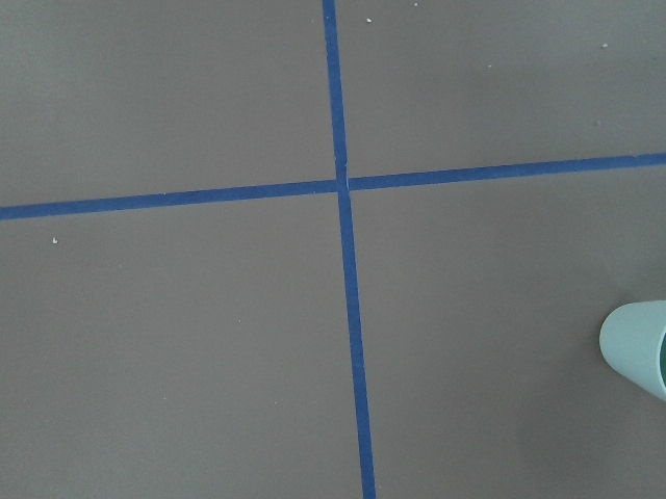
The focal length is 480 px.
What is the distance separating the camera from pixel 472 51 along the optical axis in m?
0.40

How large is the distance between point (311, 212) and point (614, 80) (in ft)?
0.89

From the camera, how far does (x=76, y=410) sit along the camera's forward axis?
14.92 inches

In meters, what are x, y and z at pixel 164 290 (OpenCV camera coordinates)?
(-0.133, 0.031, 0.383)

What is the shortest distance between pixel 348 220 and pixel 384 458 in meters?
0.19

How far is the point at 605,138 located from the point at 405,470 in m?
0.31

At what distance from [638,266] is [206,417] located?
36.7 centimetres

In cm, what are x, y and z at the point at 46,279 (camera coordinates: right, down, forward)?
(-22.7, 2.2, 38.2)

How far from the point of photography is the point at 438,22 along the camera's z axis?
394mm

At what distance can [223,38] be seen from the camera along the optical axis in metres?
0.39

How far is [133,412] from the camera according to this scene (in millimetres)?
380

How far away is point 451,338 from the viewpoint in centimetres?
38.8

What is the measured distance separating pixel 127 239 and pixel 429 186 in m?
0.24

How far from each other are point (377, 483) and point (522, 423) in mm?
126

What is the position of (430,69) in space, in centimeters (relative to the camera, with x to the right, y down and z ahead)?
(7.9, -14.9, 39.4)

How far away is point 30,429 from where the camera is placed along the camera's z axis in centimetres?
37.8

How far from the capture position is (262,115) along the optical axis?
0.39 meters

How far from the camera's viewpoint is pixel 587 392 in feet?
1.27
